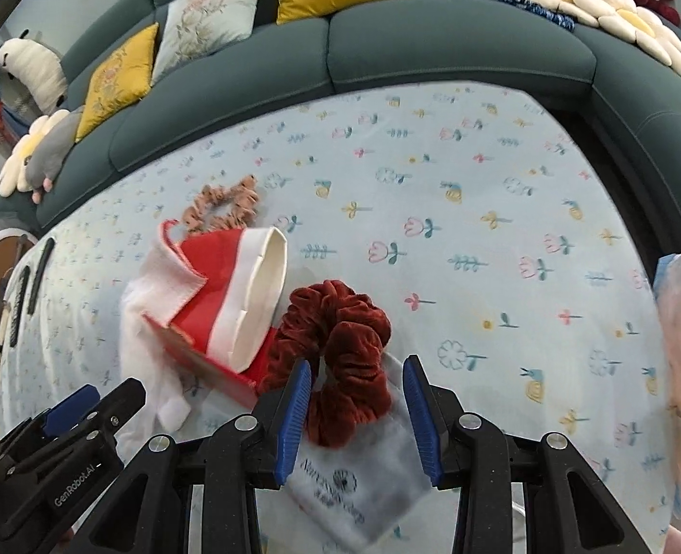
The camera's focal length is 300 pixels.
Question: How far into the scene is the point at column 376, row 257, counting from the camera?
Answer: 193 mm

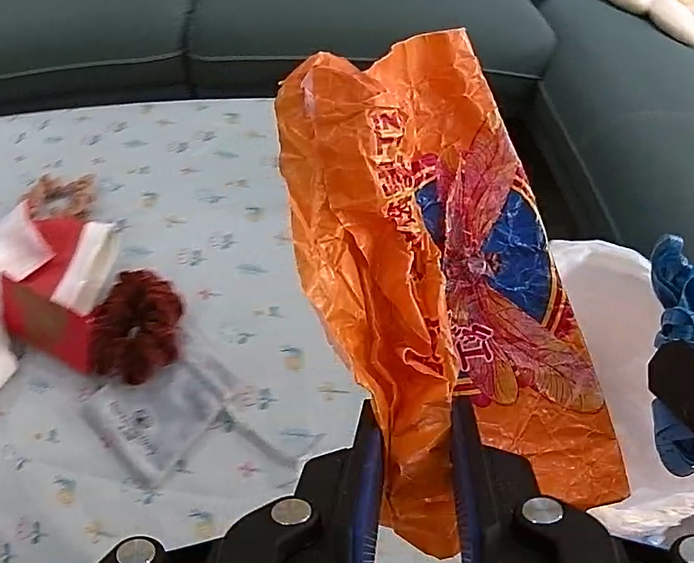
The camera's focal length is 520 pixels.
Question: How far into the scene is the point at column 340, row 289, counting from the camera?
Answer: 116 mm

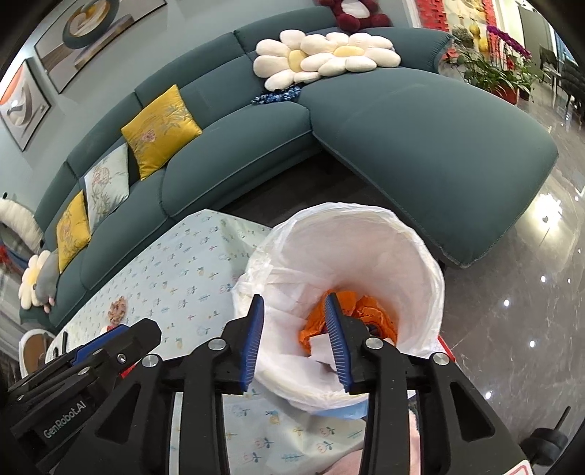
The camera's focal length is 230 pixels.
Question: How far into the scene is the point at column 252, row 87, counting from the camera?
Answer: 1074 mm

